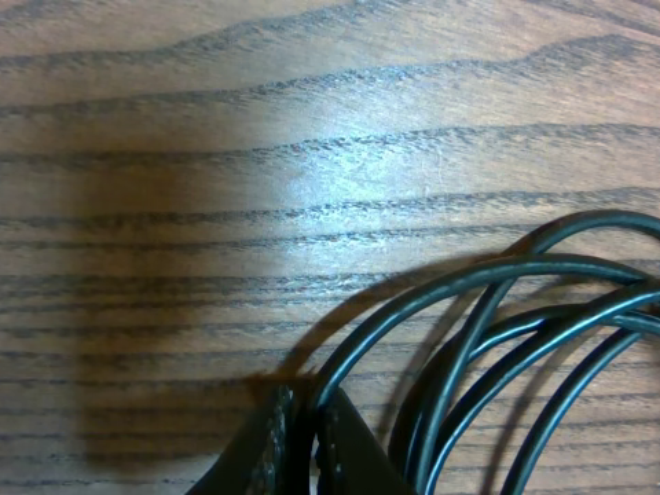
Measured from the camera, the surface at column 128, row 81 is 84 mm away.
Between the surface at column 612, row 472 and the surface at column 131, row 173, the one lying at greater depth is the surface at column 612, row 472.
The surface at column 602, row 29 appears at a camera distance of 106 mm.
